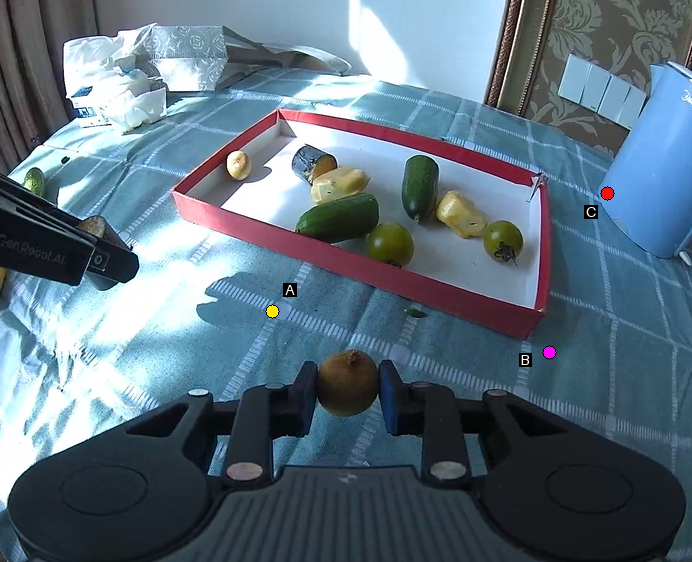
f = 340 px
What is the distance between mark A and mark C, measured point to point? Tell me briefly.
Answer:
That's roughly 43.0 cm.
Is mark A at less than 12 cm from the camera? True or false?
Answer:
false
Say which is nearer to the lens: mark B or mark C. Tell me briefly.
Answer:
Closer: mark B
